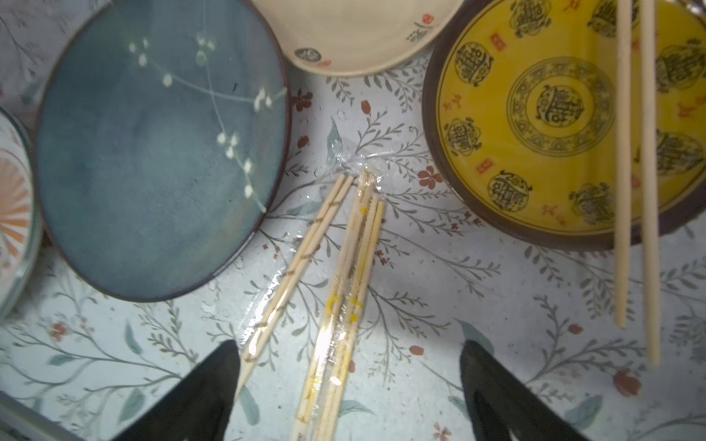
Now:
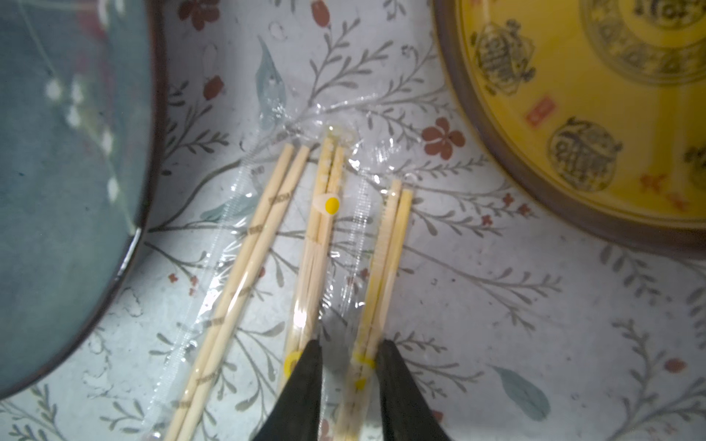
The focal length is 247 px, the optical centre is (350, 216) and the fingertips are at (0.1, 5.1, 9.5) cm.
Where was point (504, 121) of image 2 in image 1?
[461, 170]
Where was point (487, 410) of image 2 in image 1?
[452, 349]
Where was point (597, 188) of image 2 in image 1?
[515, 210]
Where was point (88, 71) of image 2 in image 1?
[242, 130]
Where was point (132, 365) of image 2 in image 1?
[232, 299]
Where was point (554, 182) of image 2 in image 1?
[489, 205]
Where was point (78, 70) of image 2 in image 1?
[237, 129]
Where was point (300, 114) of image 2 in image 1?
[350, 159]
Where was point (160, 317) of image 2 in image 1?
[254, 270]
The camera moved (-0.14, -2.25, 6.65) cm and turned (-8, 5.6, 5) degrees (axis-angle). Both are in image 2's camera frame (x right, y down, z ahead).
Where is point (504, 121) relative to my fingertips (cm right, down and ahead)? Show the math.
In image 1: (461, 170)
Lens distortion: small
Without the rotation = (461, 170) rotated by (8, -5.6, -5) degrees = (431, 127)
Parallax in x = 431 - 504 = -73 px
Pixels from centre = 431 - 350 = 81 px
Depth = (focal length · move right - pixels from centre · move ahead) / parallax = (247 · (-0.14) - 81 · 6.65) / (-73) = (-34.58 - 538.65) / (-73) = -573.23 / (-73) = 7.9 cm
Right of the camera ≈ 4.9 cm
Down from the camera ≈ -2.8 cm
Offset = (right, down, depth) - fingertips = (4.9, -2.8, 7.9) - (0.1, 5.1, 9.5) = (4.8, -7.9, -1.6) cm
Between the fingers? no
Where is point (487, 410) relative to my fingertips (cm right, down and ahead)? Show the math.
In image 1: (452, 349)
Lens distortion: small
Without the rotation = (452, 349) rotated by (8, -5.6, -5) degrees = (428, 296)
Parallax in y = 296 - 410 = -114 px
Pixels from centre = 296 - 216 = 80 px
Depth = (focal length · move down - pixels from centre · move ahead) / parallax = (247 · (-2.25) - 80 · 6.65) / (-114) = (-555.75 - 532) / (-114) = -1087.75 / (-114) = 9.5 cm
Right of the camera ≈ 5.3 cm
Down from the camera ≈ 7.0 cm
Offset = (right, down, depth) - fingertips = (5.3, 7.0, 9.5) - (0.1, 5.1, 9.5) = (5.2, 1.9, 0.0) cm
Between the fingers? no
